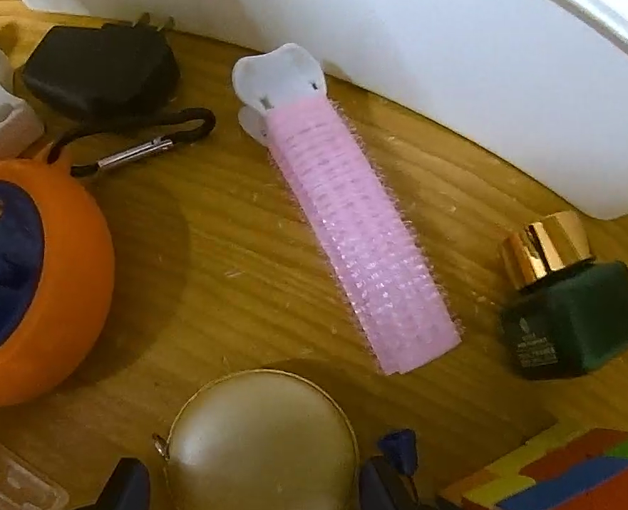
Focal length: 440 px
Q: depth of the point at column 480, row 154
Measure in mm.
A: 156 millimeters
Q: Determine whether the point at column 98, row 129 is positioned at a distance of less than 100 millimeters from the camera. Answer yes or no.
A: no
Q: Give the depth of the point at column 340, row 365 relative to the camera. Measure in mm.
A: 129 millimeters
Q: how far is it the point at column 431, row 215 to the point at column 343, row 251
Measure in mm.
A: 44 millimeters
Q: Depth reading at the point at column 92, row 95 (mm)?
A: 128 millimeters
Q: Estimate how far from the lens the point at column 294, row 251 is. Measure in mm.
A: 139 millimeters
